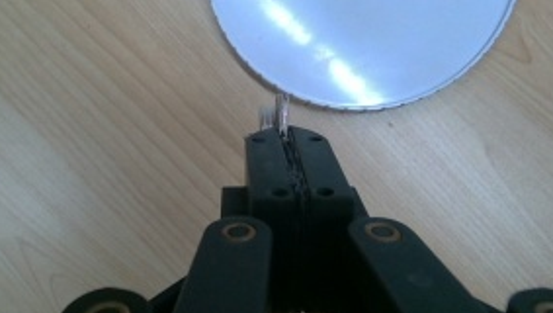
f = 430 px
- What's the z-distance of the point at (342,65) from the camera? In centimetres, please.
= 23.2
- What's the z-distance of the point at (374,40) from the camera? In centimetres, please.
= 23.2
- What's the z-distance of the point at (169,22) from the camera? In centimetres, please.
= 24.3
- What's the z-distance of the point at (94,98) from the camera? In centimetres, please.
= 24.6
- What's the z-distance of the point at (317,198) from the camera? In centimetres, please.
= 8.4
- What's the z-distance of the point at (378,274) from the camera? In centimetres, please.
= 6.4
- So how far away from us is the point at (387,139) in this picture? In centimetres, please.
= 24.4
